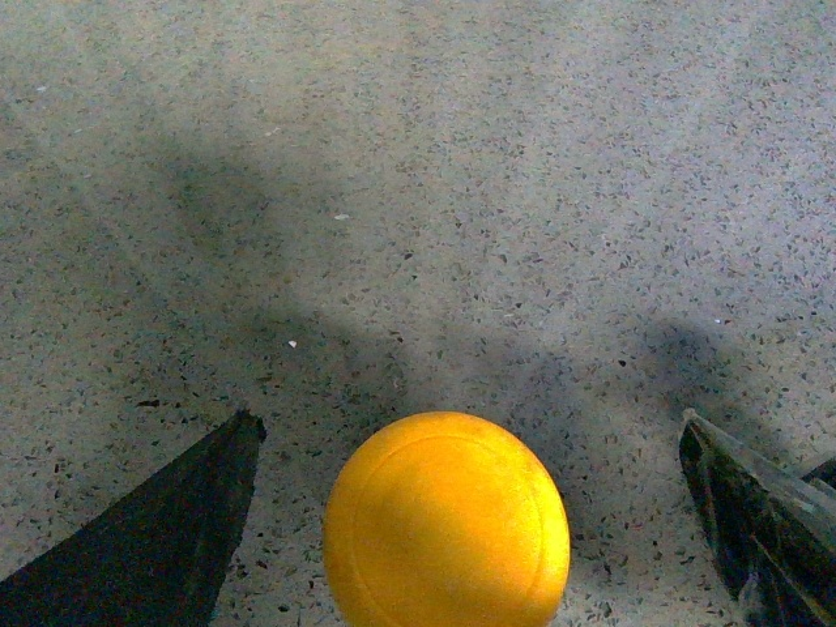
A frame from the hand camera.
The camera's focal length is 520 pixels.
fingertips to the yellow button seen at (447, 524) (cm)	2.8
